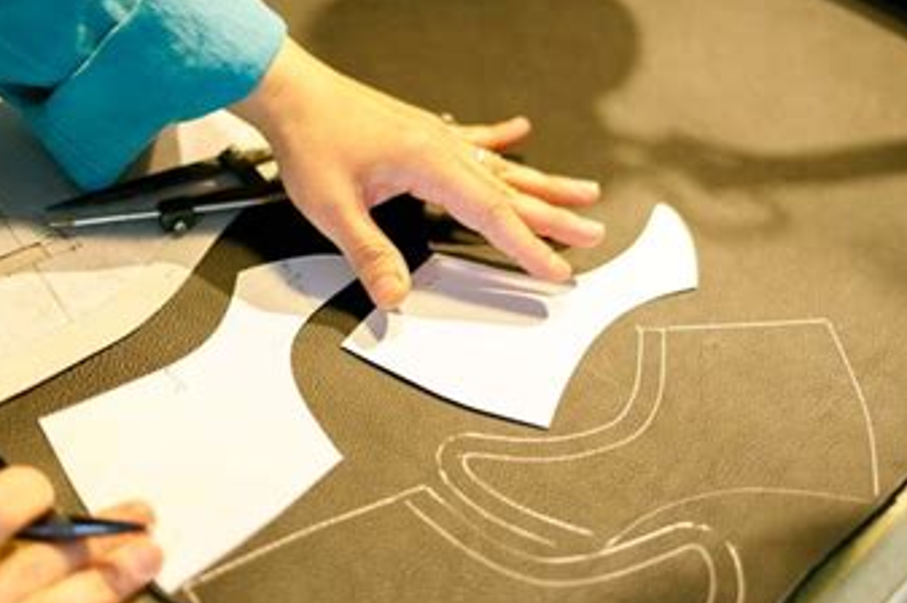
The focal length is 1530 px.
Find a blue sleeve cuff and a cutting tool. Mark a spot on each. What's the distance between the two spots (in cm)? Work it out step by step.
Blue sleeve cuff: at (157, 68), depth ≈ 72.4 cm
Cutting tool: at (178, 195), depth ≈ 74.3 cm
Difference in the image plane ≈ 5.8 cm
Depth difference = 74.3 - 72.4 = 1.9 cm
Distance = √(difference in the image plane² + depth difference²) = √(5.8² + 1.9²) = 6.1 cm
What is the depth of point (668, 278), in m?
0.730
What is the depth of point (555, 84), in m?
0.837
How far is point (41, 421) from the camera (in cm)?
65.1
